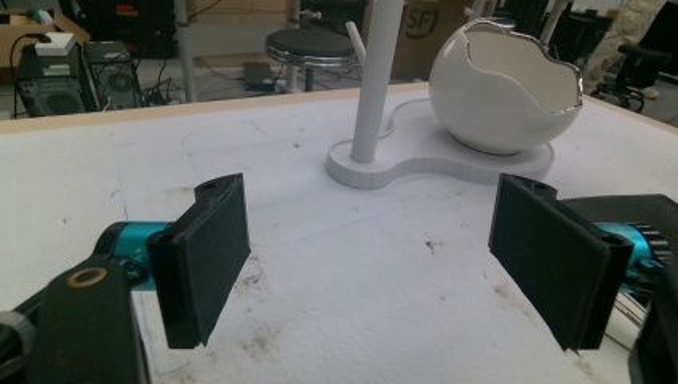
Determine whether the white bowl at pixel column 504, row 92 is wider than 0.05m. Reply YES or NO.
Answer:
YES
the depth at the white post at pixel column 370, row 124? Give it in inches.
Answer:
Looks like 10.7in.
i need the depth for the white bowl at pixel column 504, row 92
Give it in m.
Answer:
Around 0.271m.
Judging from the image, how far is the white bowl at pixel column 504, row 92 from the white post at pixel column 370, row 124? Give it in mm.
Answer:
roughly 109mm
